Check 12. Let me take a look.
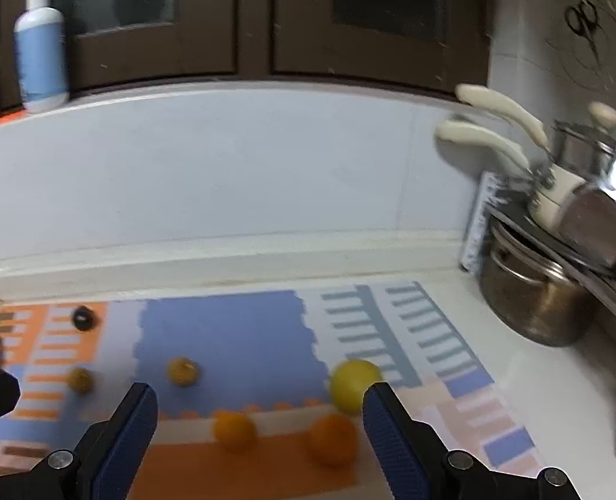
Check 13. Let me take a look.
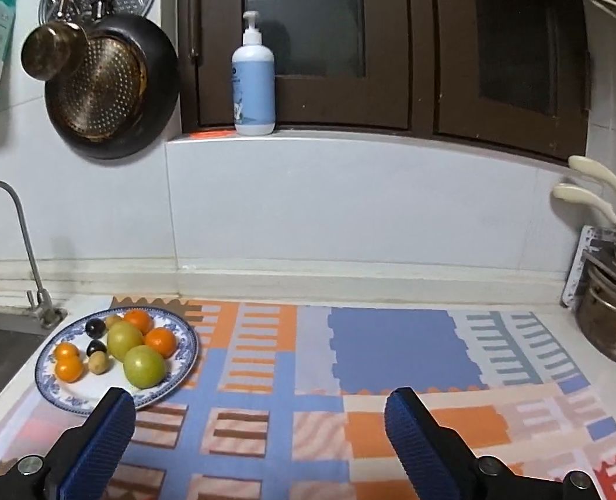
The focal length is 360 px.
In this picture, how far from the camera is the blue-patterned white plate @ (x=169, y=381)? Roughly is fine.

roughly 35 cm

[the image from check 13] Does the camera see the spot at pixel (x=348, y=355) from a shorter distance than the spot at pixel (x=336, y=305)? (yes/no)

yes

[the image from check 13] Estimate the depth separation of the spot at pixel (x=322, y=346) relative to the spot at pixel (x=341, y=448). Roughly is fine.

roughly 15 cm

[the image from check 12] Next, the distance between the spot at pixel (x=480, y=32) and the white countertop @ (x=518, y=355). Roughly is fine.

roughly 48 cm

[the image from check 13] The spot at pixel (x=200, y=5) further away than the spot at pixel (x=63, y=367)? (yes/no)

yes

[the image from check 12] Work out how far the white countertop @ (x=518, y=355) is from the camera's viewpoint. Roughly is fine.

roughly 38 cm

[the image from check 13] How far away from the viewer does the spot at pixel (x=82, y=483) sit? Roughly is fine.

roughly 6 cm

